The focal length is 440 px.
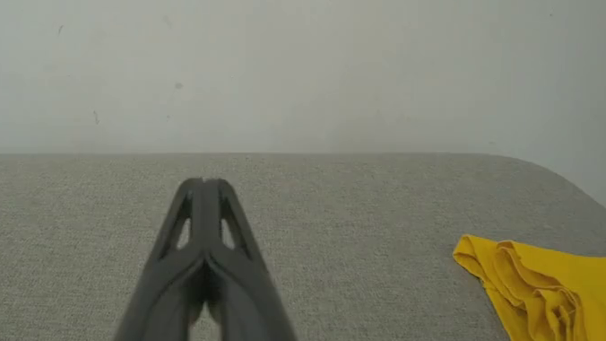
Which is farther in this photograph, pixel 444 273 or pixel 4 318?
pixel 444 273

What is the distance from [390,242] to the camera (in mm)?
365

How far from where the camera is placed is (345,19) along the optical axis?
0.568m

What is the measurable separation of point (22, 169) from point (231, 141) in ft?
0.959

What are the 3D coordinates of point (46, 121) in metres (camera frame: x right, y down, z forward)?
(-0.374, -0.069, 0.588)

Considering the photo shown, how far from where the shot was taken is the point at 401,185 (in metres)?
0.457

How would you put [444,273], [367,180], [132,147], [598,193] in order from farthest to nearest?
[598,193] > [132,147] > [367,180] > [444,273]

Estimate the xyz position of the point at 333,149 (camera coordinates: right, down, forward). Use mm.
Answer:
(41, -31, 662)

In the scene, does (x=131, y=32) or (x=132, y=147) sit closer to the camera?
(x=131, y=32)

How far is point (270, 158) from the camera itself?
0.489m

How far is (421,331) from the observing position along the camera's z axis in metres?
0.292

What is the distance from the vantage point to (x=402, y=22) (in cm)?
58.0

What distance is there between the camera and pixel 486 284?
33.2 centimetres

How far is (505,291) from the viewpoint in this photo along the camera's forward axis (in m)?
0.318

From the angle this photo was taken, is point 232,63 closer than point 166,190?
No

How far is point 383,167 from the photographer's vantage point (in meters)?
0.490

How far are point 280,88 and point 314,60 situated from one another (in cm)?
5.8

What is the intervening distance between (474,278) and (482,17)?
377 mm

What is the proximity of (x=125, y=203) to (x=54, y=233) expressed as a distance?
0.067 meters

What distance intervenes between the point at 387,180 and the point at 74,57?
0.428 m

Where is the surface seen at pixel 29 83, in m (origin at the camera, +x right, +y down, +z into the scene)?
(-0.384, -0.120, 0.556)

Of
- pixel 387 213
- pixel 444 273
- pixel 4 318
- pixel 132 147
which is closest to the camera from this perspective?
pixel 4 318

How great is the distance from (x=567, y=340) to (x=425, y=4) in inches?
16.65
